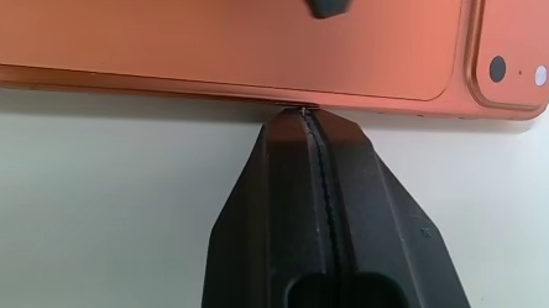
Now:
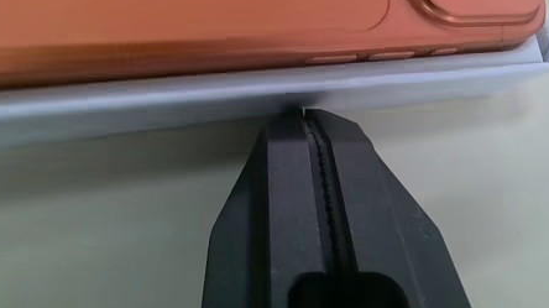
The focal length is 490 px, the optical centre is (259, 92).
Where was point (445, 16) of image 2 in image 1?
moved
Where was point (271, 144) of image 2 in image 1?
on the gripper
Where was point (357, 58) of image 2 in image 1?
moved
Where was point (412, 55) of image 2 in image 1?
moved
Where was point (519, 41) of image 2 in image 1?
moved
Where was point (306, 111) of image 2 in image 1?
on the gripper
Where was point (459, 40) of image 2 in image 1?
moved
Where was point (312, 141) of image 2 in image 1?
on the gripper
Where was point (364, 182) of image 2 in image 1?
on the gripper
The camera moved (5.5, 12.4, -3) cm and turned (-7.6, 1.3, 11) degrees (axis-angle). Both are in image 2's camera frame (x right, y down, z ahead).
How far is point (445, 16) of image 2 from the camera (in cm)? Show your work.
In image 1: it moved, so can't triangulate
Depth ≈ 10.0 cm
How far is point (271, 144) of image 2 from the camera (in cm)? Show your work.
In image 1: it moves with the camera, so can't triangulate
Depth ≈ 7.5 cm
